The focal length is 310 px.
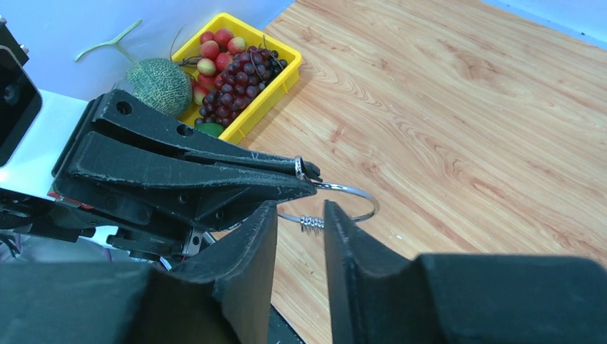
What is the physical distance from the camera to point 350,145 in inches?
21.86

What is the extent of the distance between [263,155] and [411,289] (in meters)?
0.15

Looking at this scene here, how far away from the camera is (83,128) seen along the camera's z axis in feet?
0.50

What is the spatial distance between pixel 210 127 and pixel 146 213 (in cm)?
40.5

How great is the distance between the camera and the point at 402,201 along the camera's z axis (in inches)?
19.67

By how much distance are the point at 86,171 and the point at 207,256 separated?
0.10 metres

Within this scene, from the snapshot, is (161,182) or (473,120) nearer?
(161,182)

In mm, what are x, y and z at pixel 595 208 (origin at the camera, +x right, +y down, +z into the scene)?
(428, 56, 441)

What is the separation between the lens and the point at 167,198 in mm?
177

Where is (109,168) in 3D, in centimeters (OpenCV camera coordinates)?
(-9.2, -0.1, 14.6)

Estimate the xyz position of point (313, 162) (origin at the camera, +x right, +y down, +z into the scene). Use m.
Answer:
(0.024, -0.014, 0.557)

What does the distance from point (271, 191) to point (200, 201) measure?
4.8 cm

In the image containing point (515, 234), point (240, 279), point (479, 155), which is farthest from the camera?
point (479, 155)

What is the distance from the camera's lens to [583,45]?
0.54 meters

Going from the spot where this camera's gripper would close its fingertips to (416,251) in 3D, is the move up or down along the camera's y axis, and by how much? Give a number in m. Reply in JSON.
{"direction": "down", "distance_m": 0.105}

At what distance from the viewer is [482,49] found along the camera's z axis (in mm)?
579

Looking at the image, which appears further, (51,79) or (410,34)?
(410,34)

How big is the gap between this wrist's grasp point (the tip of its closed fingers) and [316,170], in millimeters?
41

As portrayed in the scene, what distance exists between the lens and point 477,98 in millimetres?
543

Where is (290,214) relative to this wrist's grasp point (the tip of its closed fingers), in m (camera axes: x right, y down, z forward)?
(-0.010, 0.057, 0.373)

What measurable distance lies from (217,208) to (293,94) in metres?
0.47

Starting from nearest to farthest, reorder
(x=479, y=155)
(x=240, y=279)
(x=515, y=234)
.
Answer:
(x=240, y=279)
(x=515, y=234)
(x=479, y=155)

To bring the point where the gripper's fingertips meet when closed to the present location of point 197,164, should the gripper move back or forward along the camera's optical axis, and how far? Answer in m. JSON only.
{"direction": "forward", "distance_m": 0.018}

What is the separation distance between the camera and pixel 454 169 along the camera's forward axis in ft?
1.65

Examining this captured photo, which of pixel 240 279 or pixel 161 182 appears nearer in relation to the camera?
pixel 240 279

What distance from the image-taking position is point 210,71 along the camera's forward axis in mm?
615

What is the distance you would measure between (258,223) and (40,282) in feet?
0.26
